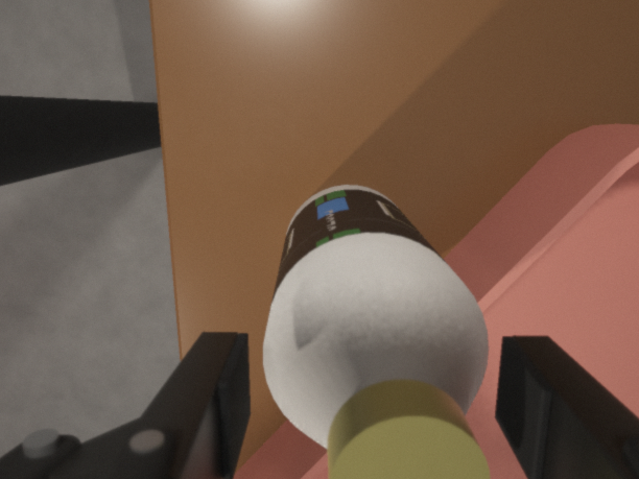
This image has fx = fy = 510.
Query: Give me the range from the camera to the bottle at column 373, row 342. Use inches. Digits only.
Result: 4.6
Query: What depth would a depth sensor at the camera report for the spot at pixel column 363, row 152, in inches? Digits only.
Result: 9.8
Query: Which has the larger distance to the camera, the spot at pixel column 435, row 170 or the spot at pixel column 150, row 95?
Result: spot at pixel column 150, row 95
